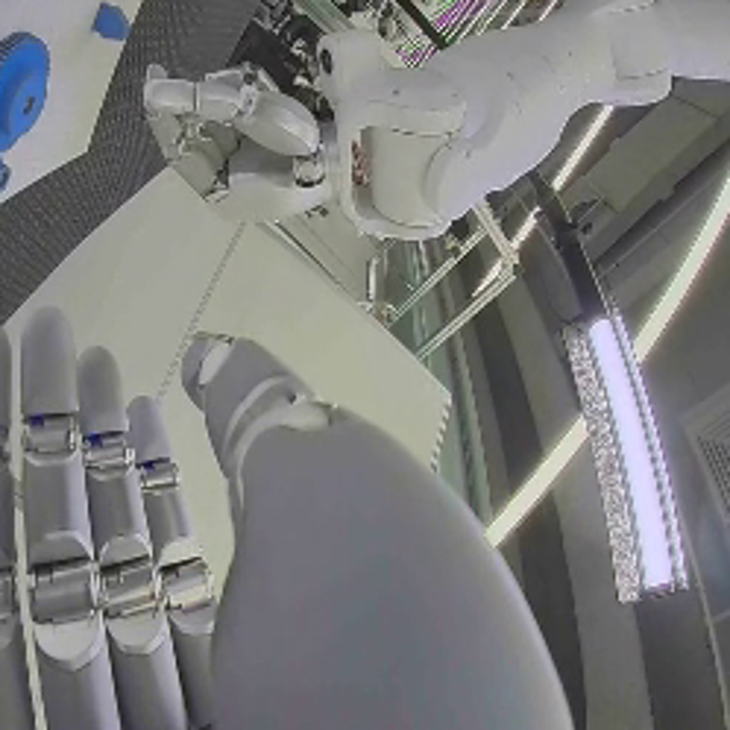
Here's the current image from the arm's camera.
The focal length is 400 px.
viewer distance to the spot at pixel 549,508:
91.2 in
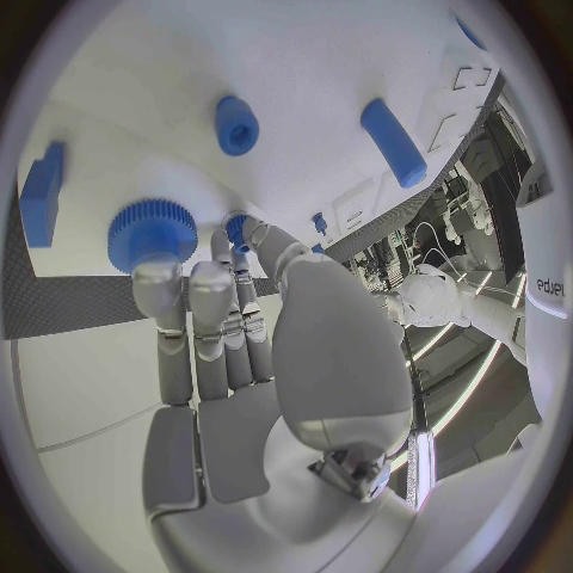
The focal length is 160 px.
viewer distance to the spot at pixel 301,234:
7.9 in
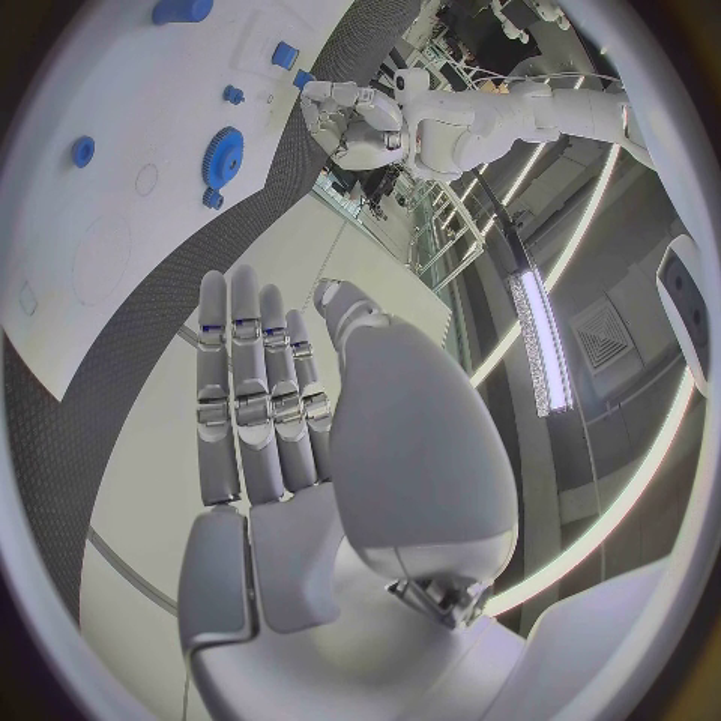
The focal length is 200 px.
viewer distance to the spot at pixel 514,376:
72.2 in
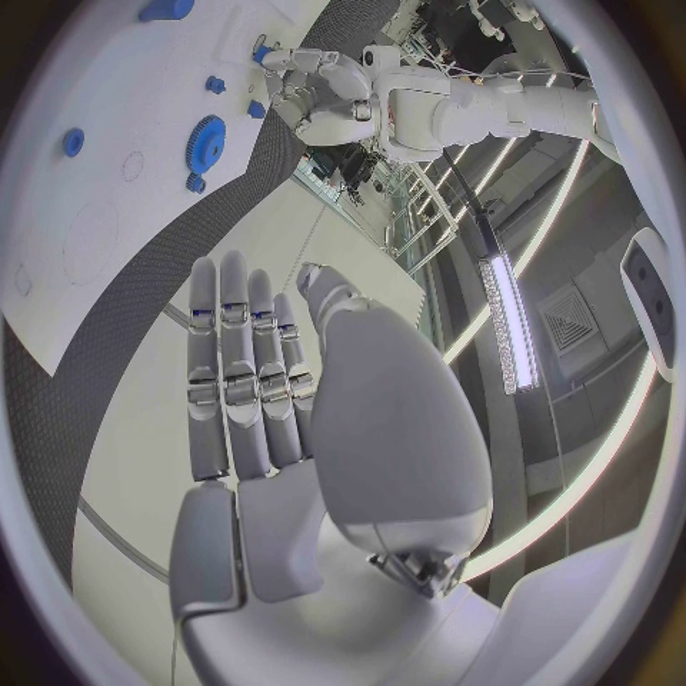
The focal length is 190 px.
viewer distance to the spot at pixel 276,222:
44.1 in
